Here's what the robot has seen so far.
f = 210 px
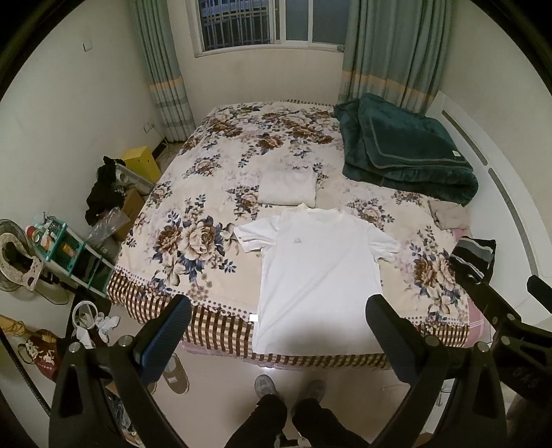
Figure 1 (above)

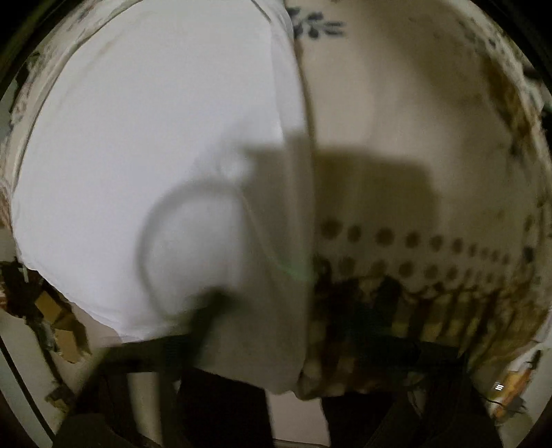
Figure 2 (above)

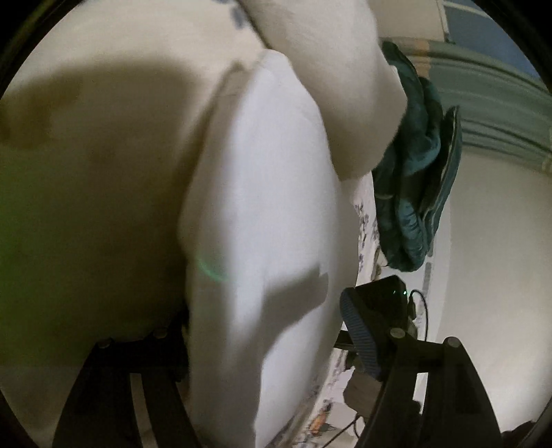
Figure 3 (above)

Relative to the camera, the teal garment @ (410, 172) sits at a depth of 45 centimetres.
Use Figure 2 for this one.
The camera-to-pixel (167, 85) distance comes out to 12 centimetres.
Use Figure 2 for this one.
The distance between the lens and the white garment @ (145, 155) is 13 centimetres.
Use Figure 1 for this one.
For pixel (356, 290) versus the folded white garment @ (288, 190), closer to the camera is pixel (356, 290).
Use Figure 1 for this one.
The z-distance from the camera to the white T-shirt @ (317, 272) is 71 centimetres.
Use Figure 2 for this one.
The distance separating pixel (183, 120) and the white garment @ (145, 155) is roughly 4 centimetres.
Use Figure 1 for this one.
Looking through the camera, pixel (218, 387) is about 86 centimetres away.
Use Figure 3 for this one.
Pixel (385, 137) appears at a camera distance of 19 centimetres.
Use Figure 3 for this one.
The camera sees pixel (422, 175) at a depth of 45 centimetres.
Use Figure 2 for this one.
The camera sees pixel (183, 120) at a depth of 12 centimetres.
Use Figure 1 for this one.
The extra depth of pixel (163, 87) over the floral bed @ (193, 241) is 61 centimetres.
